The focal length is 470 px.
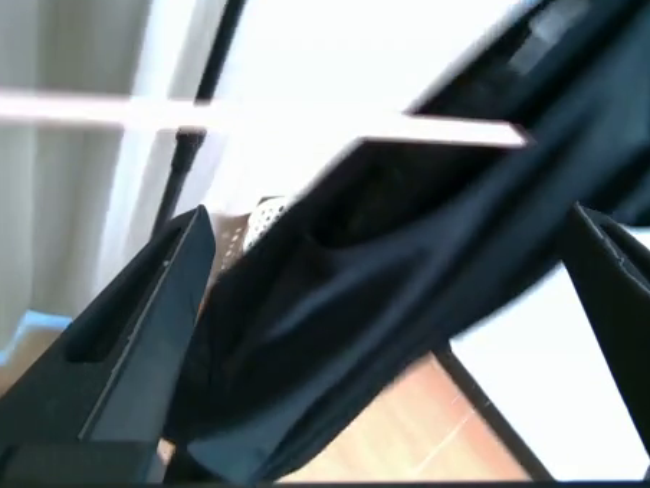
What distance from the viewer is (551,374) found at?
4.617ft

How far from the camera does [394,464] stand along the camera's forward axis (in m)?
1.357

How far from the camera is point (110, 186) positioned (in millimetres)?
906

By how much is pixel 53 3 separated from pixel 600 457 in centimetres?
170.5

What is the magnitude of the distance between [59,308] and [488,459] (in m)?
1.361

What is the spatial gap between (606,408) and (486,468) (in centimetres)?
42.8

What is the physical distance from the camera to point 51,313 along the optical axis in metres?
1.212

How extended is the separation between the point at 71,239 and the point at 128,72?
17.35 inches

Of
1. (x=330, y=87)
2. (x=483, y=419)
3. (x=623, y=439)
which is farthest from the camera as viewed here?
(x=483, y=419)

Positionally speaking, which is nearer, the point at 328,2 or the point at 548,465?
the point at 328,2

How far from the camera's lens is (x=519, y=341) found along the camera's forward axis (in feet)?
4.767

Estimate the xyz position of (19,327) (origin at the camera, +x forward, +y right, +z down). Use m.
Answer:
(1.182, -0.744, 0.204)

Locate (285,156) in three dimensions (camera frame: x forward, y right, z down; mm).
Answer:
(1192, -98, -223)

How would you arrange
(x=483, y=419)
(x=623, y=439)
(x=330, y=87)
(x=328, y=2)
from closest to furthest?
(x=328, y=2)
(x=330, y=87)
(x=623, y=439)
(x=483, y=419)

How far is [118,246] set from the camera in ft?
3.856

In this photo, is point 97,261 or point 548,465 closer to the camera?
point 97,261

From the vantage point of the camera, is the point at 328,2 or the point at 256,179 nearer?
the point at 328,2

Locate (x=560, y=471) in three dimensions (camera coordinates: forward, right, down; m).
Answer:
(1.470, 0.770, 0.744)

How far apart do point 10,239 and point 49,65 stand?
0.375m

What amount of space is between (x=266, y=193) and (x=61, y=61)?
24.63 inches

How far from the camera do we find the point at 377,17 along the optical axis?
96.9 centimetres

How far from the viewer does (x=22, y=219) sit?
0.928 meters

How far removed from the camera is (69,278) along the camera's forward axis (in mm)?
1110
